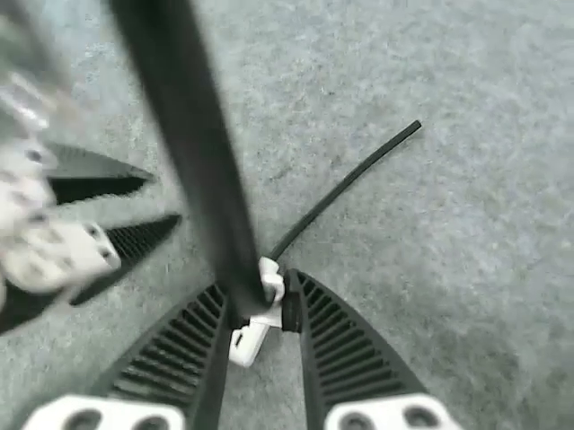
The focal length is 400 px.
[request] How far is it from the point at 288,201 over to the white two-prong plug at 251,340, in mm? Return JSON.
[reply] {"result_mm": 90}
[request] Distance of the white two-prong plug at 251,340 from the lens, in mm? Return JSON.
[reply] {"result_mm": 203}
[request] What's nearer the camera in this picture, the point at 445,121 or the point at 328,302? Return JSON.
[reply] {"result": "point at 328,302"}
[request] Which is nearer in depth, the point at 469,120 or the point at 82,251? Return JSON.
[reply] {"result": "point at 82,251"}
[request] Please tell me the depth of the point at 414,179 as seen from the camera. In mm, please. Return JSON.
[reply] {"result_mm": 251}
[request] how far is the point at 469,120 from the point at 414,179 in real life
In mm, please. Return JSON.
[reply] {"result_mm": 57}
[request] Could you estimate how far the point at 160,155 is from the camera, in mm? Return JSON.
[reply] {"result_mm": 276}
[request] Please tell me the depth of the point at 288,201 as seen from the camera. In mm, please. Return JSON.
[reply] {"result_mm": 254}
